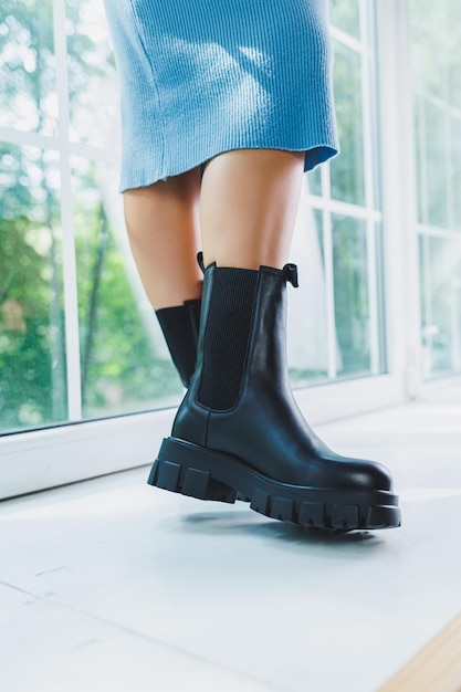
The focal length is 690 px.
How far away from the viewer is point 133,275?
7.41ft

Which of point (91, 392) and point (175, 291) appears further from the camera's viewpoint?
point (91, 392)

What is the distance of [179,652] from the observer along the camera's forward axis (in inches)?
18.5

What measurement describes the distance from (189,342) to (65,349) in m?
0.38

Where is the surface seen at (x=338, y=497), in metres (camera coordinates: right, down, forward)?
(0.11, 0.15, 0.68)

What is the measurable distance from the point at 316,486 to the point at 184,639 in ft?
0.80

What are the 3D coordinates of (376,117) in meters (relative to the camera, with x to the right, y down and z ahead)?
(0.45, -0.70, 2.11)

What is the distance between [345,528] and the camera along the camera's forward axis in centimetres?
68

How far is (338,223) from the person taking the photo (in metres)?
2.02

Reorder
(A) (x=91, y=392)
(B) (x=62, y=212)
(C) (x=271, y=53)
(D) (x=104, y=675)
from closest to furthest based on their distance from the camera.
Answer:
(D) (x=104, y=675) → (C) (x=271, y=53) → (B) (x=62, y=212) → (A) (x=91, y=392)

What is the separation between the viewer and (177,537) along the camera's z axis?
0.76m

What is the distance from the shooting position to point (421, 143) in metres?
2.56

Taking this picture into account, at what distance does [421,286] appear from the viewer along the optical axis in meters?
2.59

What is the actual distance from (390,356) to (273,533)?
1391 mm

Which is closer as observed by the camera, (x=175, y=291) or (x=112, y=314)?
(x=175, y=291)

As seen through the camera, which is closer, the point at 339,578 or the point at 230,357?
the point at 339,578

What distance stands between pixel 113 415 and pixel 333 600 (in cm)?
76

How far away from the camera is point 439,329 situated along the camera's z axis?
2.67 meters

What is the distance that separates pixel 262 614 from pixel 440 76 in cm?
261

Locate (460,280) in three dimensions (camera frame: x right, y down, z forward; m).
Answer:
(0.95, -0.27, 2.84)

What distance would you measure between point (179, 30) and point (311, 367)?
4.20ft

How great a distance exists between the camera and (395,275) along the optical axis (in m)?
2.09

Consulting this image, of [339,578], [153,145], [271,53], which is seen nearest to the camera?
[339,578]
